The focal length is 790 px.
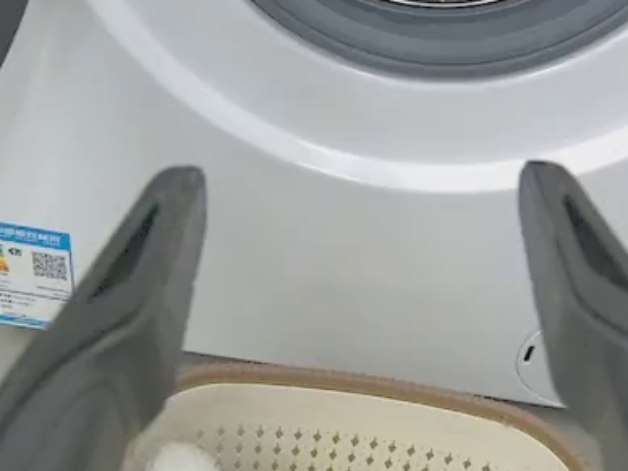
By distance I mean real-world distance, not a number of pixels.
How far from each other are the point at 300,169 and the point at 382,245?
85 mm

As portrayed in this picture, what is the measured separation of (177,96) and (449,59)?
177mm

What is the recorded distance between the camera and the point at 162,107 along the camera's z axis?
52.2 cm

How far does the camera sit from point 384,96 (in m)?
0.514

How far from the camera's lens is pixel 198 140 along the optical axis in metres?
0.534

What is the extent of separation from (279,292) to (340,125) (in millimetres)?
149

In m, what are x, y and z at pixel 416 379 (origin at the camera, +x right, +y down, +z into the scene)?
(0.086, 0.118, 0.654)

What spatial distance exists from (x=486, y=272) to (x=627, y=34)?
0.197 m

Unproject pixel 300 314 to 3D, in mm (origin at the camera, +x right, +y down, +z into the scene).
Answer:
(-9, 61, 623)

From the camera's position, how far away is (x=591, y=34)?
1.556ft

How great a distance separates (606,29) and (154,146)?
30.4 centimetres

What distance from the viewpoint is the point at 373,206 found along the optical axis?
0.548m

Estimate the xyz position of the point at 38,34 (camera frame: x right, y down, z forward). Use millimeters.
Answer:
(-170, -126, 501)

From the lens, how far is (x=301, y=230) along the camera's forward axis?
0.570 meters

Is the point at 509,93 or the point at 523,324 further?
the point at 523,324

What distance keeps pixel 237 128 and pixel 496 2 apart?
18.9 centimetres

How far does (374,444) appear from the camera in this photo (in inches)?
20.90

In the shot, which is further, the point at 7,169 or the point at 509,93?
the point at 7,169

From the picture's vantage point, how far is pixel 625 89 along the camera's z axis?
1.605ft

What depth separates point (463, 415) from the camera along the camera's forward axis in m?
0.506
